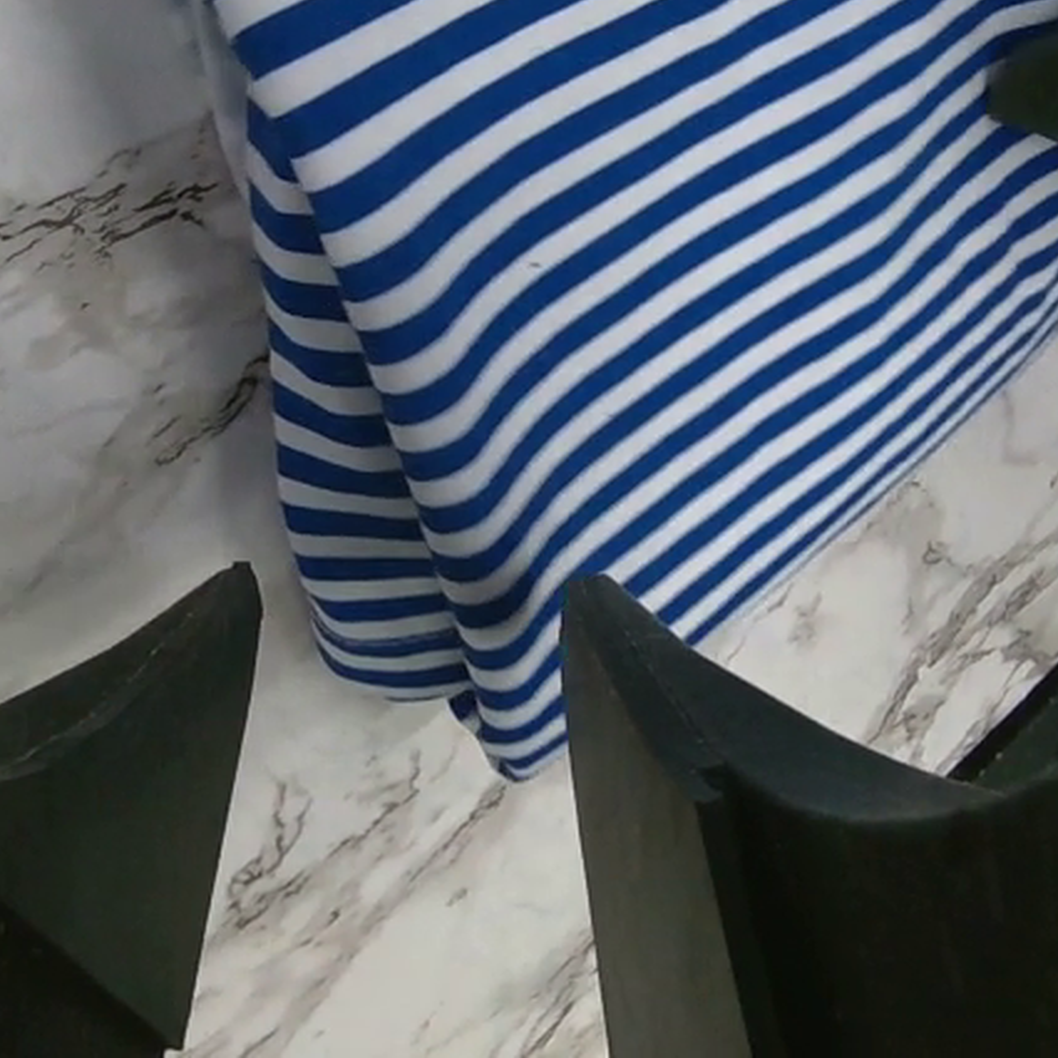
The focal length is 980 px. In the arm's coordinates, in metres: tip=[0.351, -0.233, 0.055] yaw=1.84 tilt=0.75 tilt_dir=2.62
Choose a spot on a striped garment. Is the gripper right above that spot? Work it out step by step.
Striped garment: pixel (656, 239)
Spot straight below the gripper: (360, 554)
Gap right in the picture: about 0.046 m
Gap up in the picture: about 0.050 m
Picture right, in the arm's axes = (cos(yaw), sin(yaw)) = (cos(1.84), sin(1.84)) = (-0.266, 0.964)
Picture up, in the arm's axes = (-sin(yaw), cos(yaw)) = (-0.964, -0.266)
Move = gap right * picture right + gap up * picture up = 0.046 * (-0.266, 0.964) + 0.050 * (-0.964, -0.266) = (-0.060, 0.031) m
New position = tip + move = (0.351, -0.233) + (-0.060, 0.031) = (0.291, -0.202) m
Length of the move = sqrt((-0.060)^2 + 0.031^2) = 0.068 m
Lined up (within 0.02 m)? 0.068 >= 0.02, so no
